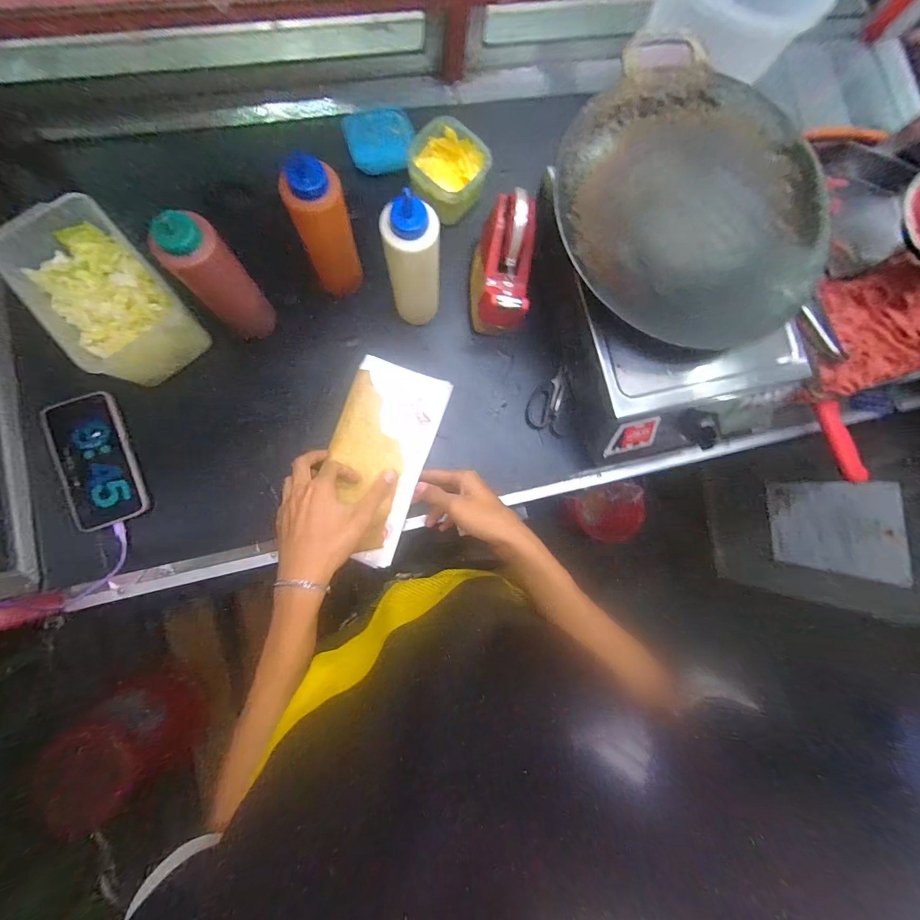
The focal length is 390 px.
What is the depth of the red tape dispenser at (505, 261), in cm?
53.2
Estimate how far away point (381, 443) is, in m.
0.497
